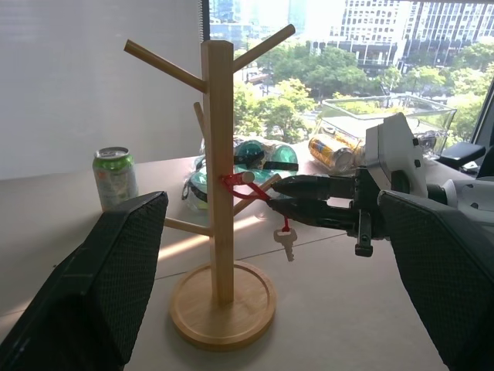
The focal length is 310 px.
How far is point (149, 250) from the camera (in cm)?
8.4
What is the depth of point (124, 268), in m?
0.069
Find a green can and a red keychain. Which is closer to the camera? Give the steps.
Green can: at (114, 178), depth ≈ 47.0 cm
Red keychain: at (255, 190), depth ≈ 26.2 cm
Comparison: 26.2 < 47.0
Answer: red keychain
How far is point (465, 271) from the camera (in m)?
0.061
